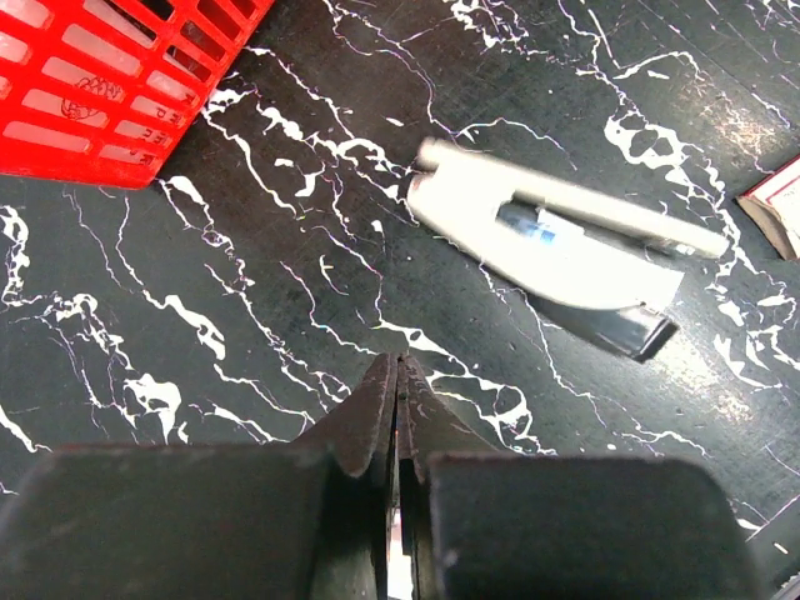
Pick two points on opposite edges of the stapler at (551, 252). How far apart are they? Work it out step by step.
Physical size ≈ 14.5 cm
Opposite edges: (408, 204), (673, 294)
Apparent size = √((673 - 408)² + (294 - 204)²) = 280 px
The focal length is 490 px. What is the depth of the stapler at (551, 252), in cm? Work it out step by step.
Depth = focal length × physical size / apparent size = 490 × 14.5 / 280 = 25.4 cm
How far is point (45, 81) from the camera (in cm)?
18.9
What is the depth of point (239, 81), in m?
0.290
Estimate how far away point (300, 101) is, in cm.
28.4
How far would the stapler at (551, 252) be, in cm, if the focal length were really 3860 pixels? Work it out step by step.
Depth = focal length × physical size / apparent size = 3860 × 14.5 / 280 = 199.9 cm
